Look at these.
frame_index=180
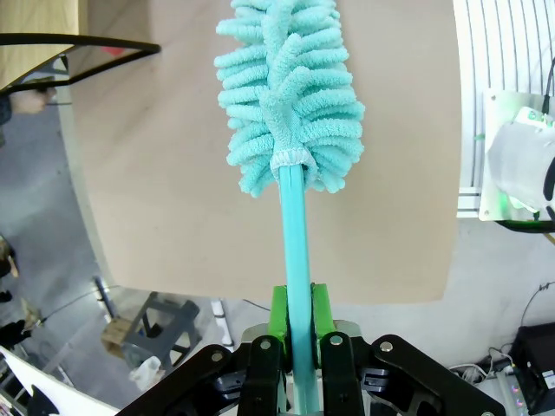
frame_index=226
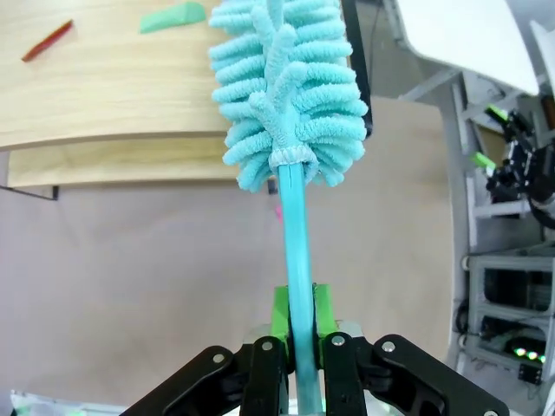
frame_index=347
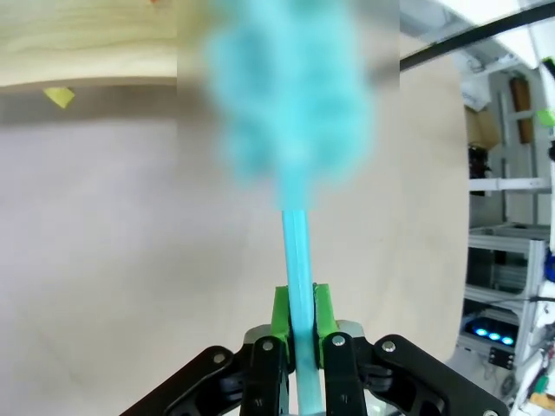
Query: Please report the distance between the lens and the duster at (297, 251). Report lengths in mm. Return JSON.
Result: {"value_mm": 117}
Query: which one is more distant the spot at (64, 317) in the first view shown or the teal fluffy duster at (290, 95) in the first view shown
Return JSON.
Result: {"value": "spot at (64, 317) in the first view shown"}
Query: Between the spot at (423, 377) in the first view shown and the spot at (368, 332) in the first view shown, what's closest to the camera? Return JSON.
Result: {"value": "spot at (423, 377) in the first view shown"}
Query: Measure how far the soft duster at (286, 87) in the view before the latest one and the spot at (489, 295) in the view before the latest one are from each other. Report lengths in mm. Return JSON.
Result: {"value_mm": 1976}
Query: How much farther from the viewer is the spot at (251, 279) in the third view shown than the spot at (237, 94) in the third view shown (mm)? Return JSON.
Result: {"value_mm": 255}
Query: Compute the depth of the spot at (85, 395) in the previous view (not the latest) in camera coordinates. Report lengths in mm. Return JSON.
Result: {"value_mm": 451}
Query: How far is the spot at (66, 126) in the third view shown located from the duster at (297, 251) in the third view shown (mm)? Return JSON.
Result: {"value_mm": 302}
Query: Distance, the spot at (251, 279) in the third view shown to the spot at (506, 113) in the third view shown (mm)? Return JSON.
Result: {"value_mm": 2850}
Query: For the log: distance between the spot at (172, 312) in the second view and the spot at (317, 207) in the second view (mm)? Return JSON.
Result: {"value_mm": 319}
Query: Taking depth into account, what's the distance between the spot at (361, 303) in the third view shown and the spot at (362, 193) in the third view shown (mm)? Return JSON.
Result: {"value_mm": 157}
